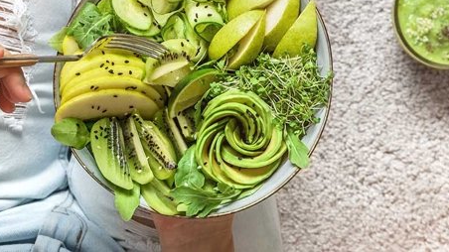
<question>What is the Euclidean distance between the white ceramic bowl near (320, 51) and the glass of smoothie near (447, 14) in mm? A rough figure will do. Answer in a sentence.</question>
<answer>The glass of smoothie near (447, 14) lies at a distance from the white ceramic bowl near (320, 51) of about 289 mm.</answer>
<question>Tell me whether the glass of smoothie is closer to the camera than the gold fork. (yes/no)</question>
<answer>No.</answer>
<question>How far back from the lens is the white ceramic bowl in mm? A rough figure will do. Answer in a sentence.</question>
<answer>The white ceramic bowl is at a depth of 666 mm.</answer>
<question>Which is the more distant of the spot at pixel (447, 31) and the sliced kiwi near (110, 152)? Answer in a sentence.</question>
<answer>Between the spot at pixel (447, 31) and the sliced kiwi near (110, 152), the object deeper in the scene is the spot at pixel (447, 31).</answer>
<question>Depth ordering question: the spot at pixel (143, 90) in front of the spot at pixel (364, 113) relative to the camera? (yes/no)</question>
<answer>Yes.</answer>
